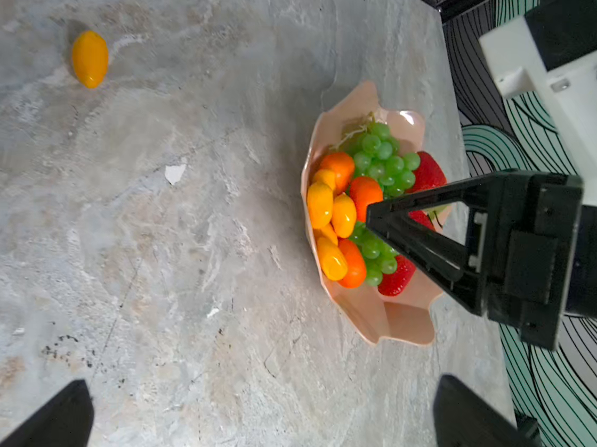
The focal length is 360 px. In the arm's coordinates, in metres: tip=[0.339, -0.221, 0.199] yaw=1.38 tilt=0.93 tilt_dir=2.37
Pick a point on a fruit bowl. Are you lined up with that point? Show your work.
Fruit bowl: at (384, 316)
Spot straight below the gripper: (97, 332)
Error right in the image ≈ 0.253 m
Error up in the image ≈ 0.001 m
Image right, in the arm's axes = (cos(yaw), sin(yaw)) = (cos(1.38), sin(1.38)) = (0.190, 0.982)
Image up, in the arm's axes = (-sin(yaw), cos(yaw)) = (-0.982, 0.190)
Move = error right * image right + error up * image up = 0.253 * (0.190, 0.982) + 0.001 * (-0.982, 0.190) = (0.047, 0.249) m
Target = tip + move = (0.339, -0.221) + (0.047, 0.249) = (0.386, 0.028) m
Distance to move = sqrt(0.047^2 + 0.249^2) = 0.253 m
Lined up (within 0.02 m)? 0.253 >= 0.02, so no
